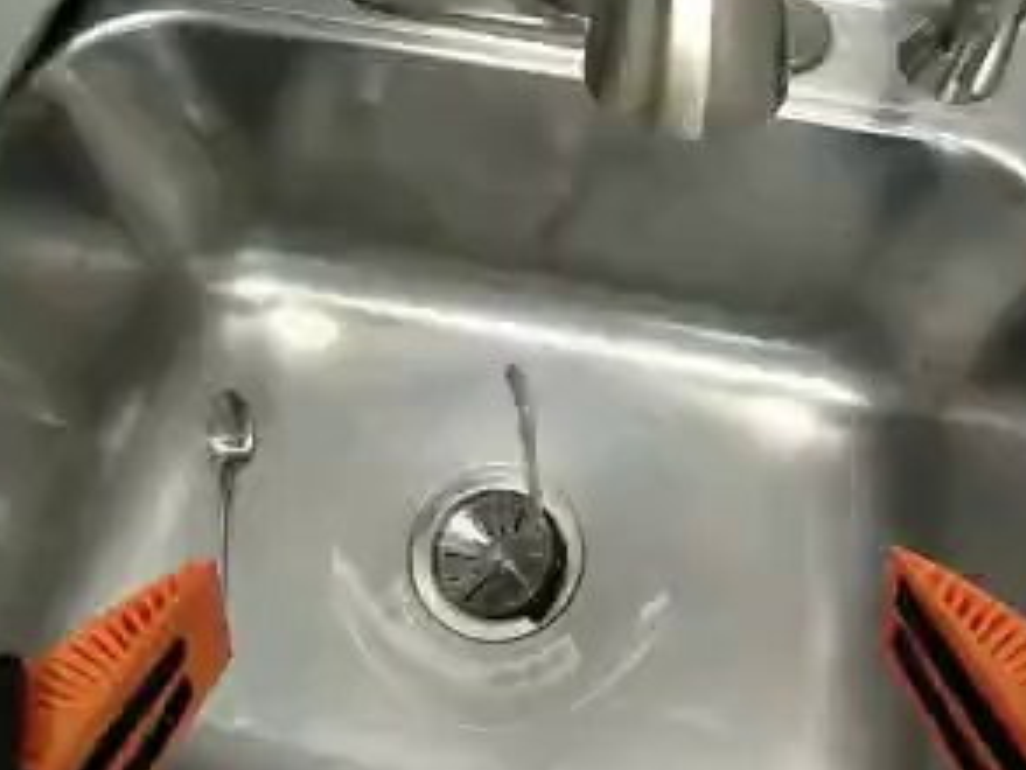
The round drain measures four inches across.
